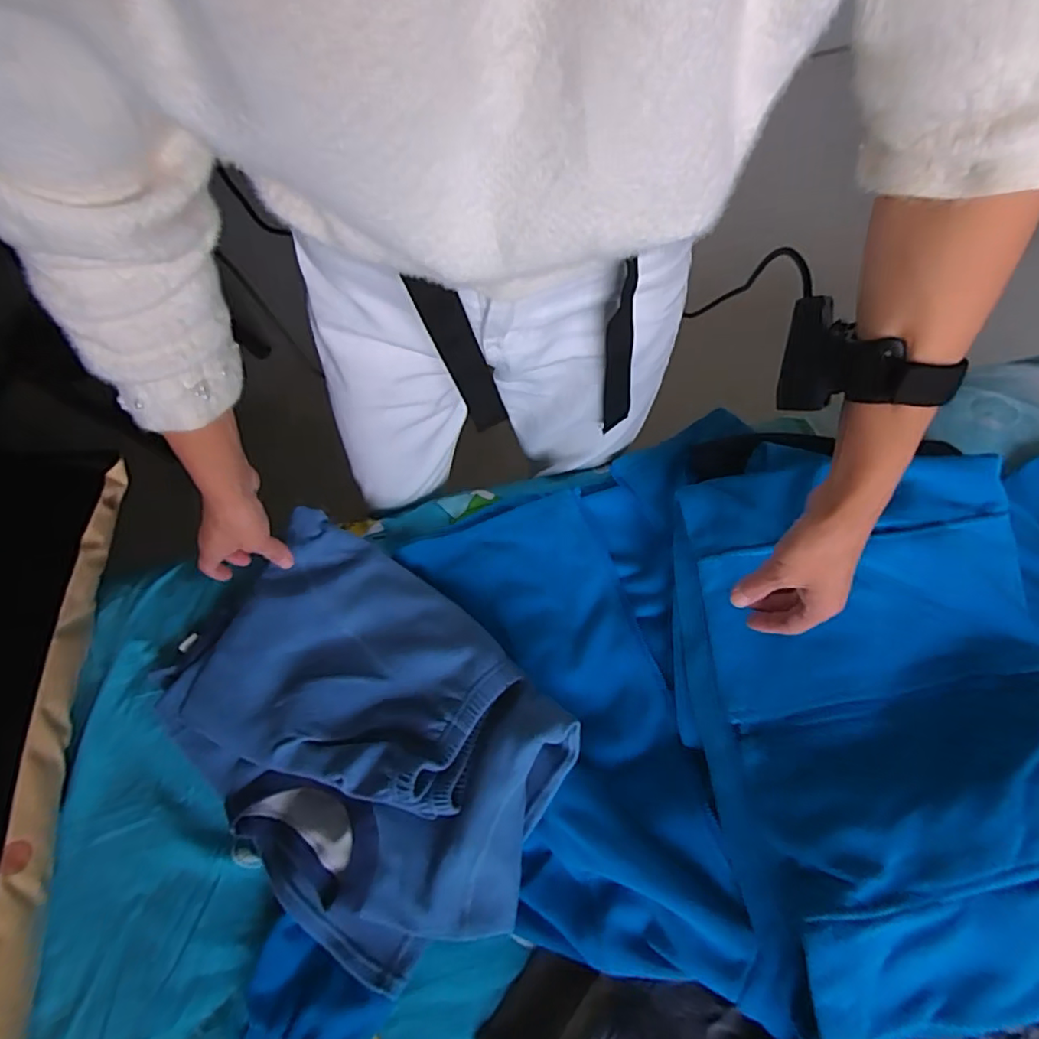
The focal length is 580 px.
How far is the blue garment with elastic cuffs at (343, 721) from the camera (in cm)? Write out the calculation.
Edge pixels: (205, 619), (512, 929)
Real span ~ 42.2 cm
Span in pixels = sqrt((512 - 205)**2 + (929 - 619)**2) = 436 px
Depth = focal length * real span / span in pixels = 580 * 42.2 / 436 = 56.1 cm
